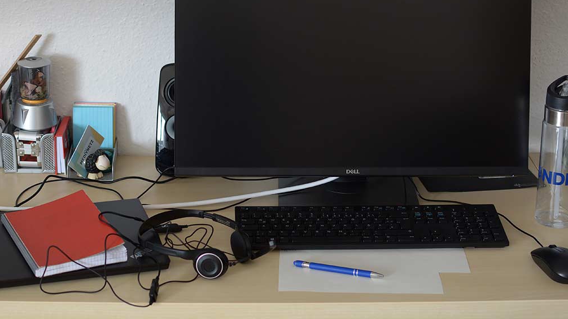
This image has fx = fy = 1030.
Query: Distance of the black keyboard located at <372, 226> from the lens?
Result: Roughly 165.8 cm
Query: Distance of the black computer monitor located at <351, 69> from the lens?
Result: Roughly 172.2 cm
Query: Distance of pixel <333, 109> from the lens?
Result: Roughly 173.4 cm
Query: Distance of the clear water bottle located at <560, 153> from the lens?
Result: Roughly 169.6 cm
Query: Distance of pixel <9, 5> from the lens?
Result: Roughly 181.8 cm
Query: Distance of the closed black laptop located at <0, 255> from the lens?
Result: Roughly 157.0 cm
